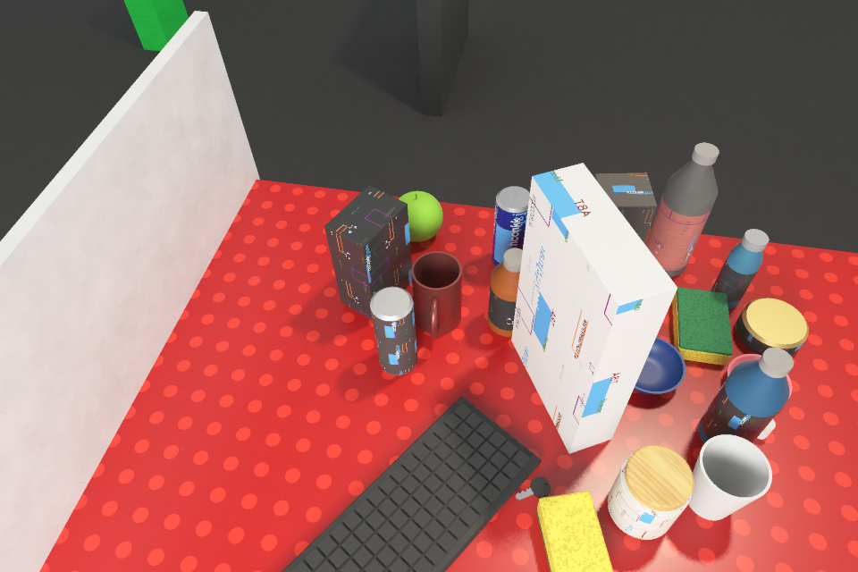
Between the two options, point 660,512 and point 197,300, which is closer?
point 660,512

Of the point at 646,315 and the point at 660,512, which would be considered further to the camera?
the point at 660,512

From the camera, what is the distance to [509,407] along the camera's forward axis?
32.96 inches

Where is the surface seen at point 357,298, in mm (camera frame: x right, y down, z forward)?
(-101, 17, 911)

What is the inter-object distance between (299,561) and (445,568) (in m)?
0.16

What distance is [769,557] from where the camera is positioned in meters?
0.71

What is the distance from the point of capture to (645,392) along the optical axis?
32.19 inches

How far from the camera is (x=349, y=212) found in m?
0.84

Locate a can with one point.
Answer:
(394, 330)

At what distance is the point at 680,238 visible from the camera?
2.956 ft

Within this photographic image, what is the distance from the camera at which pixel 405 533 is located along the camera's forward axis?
724mm

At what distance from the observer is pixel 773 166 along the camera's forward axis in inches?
83.19

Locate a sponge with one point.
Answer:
(702, 325)

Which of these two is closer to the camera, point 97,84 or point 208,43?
point 208,43

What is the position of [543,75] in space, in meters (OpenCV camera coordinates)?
(0.444, -0.815, 2.478)

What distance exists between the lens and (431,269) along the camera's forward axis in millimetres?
898

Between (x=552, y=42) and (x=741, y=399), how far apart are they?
87.84 inches

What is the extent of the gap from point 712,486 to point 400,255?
0.48 m

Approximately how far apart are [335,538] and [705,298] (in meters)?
0.59
